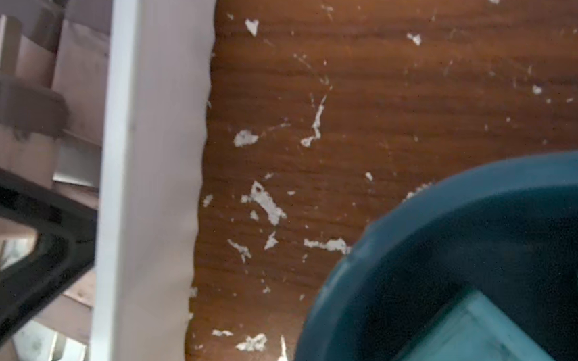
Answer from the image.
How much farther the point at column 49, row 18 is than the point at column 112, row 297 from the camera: 5.8 cm.
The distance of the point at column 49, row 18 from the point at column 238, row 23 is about 6.4 cm.
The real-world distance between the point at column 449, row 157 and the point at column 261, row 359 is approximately 9.3 cm.
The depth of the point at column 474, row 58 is 15.6 cm.
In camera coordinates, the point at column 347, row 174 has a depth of 16.1 cm.
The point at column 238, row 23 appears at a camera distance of 17.4 cm.
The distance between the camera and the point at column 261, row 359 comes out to 16.1 cm.
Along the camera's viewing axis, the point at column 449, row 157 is 15.4 cm out.
